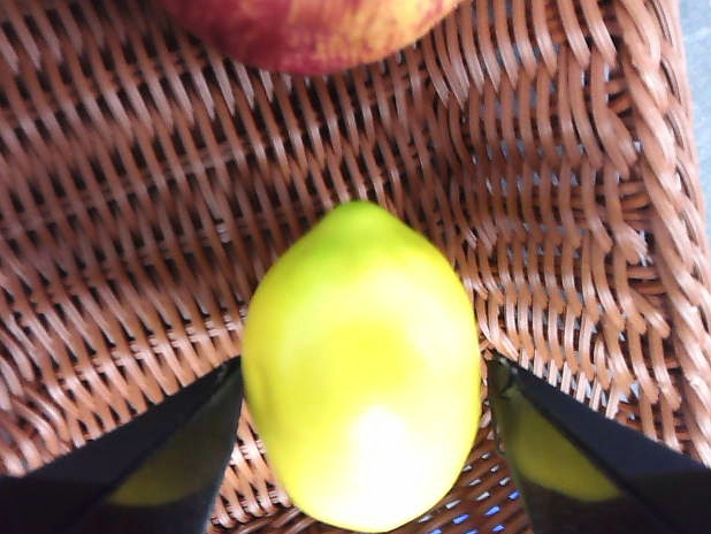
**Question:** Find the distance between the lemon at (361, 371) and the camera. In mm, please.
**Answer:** About 105 millimetres.

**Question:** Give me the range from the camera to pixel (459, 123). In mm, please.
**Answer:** About 143 millimetres.

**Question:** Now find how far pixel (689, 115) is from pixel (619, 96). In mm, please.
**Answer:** About 15 millimetres.

